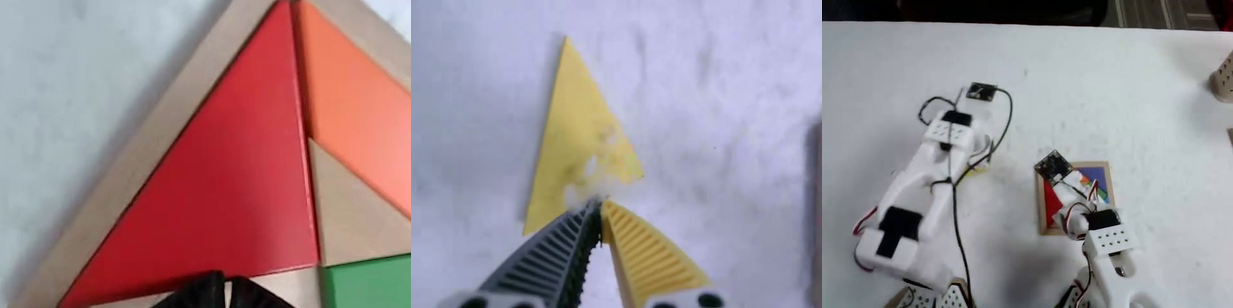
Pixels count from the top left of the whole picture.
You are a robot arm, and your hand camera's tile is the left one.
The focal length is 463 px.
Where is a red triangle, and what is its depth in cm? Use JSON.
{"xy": [216, 197], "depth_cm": 11.9}
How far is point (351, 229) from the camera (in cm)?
12.4
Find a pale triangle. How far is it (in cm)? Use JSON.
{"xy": [358, 218], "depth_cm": 12.4}
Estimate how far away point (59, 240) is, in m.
0.118
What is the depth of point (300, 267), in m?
0.125
